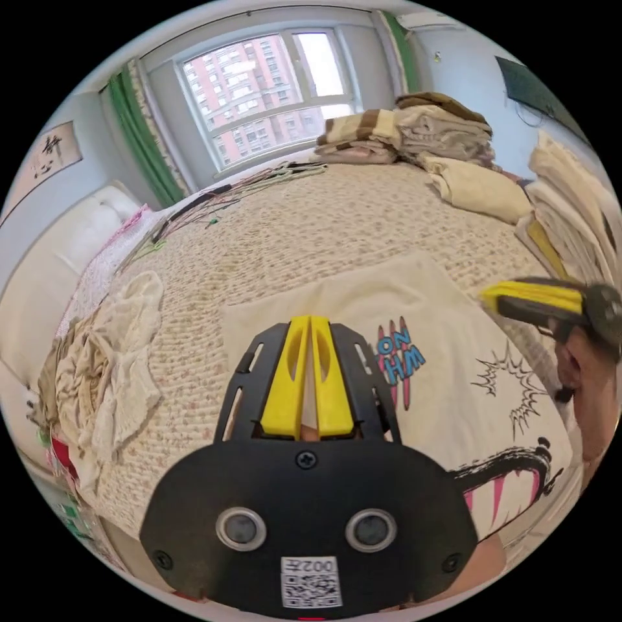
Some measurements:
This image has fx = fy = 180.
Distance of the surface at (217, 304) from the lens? Roughly 26.5 centimetres.
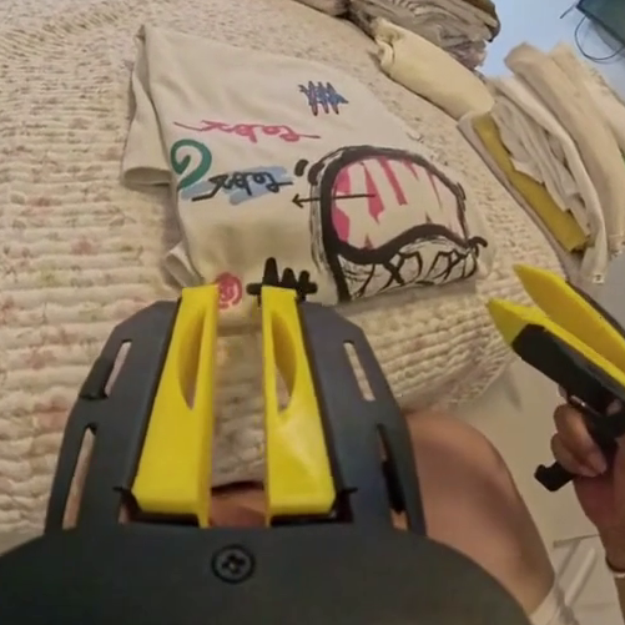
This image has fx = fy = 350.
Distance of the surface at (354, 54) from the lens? Roughly 57.9 centimetres.
